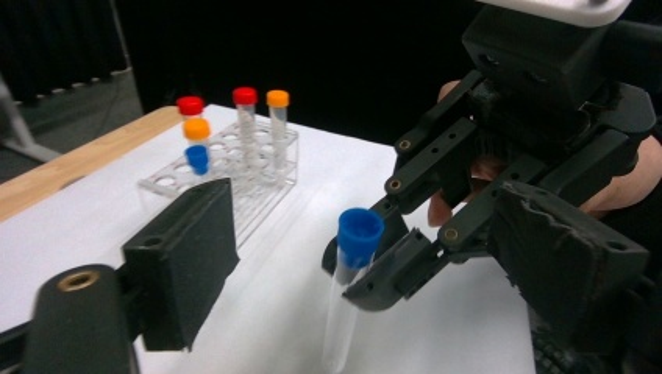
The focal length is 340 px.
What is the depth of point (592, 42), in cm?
10.8
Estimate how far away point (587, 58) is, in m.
0.111
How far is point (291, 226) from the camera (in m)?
0.365
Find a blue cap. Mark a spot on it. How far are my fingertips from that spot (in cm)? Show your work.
Where the fingertips would meet: at (359, 210), depth ≈ 11.4 cm
Blue cap: at (359, 234), depth ≈ 13.9 cm
Forward = object depth - fingertip depth = 13.9 - 11.4 = 2.5 cm
Right of the fingertips ≈ 0.2 cm
Down from the fingertips ≈ 1.2 cm
Straight-line distance = √(forward² + right² + down²) = √(2.5² + 0.2² + 1.2²) = 2.8 cm
